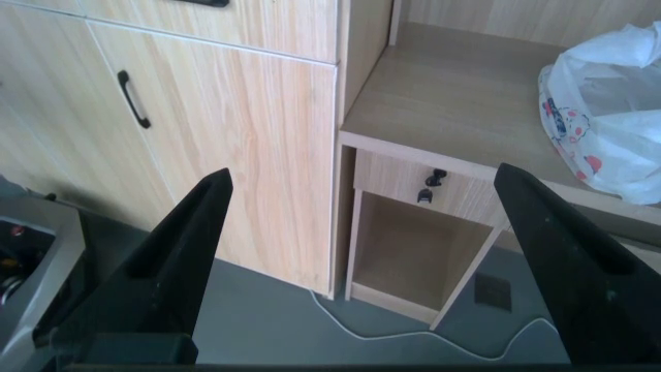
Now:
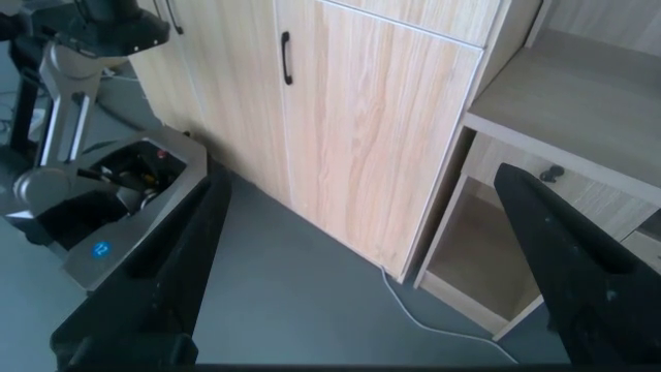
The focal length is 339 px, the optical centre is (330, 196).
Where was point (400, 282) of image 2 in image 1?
[331, 298]
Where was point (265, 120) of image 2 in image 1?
[137, 167]
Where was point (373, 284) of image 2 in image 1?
[304, 309]
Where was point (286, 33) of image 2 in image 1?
[123, 72]
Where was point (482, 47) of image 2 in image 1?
[334, 63]
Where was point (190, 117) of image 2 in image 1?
[51, 175]
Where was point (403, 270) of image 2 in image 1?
[330, 287]
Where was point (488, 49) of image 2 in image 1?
[341, 63]
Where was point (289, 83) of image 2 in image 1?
[146, 125]
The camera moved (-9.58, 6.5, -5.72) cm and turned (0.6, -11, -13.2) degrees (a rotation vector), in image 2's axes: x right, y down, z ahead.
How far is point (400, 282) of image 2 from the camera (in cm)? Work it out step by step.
Match in image 1: (331, 298)
Lens distortion: small
With the camera's turn undone = (331, 298) rotated by (-0.6, 11, 13.2) degrees = (372, 308)
Shift in x = 372 - 400 = -28 px
Pixels from centre = 372 - 330 = 42 px
Depth = (focal length · move right - pixels from centre · move ahead) / shift = (339 · (-9.58) - 42 · (-5.72)) / (-28) = (-3247.62 - (-240.24)) / (-28) = -3007.38 / (-28) = 107.4 cm
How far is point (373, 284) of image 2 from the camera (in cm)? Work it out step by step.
Match in image 1: (304, 309)
Lens distortion: small
With the camera's turn undone = (304, 309) rotated by (-0.6, 11, 13.2) degrees = (343, 311)
Shift in x = 343 - 373 = -30 px
Pixels from centre = 343 - 330 = 13 px
Depth = (focal length · move right - pixels from centre · move ahead) / shift = (339 · (-9.58) - 13 · (-5.72)) / (-30) = (-3247.62 - (-74.36)) / (-30) = -3173.26 / (-30) = 105.8 cm
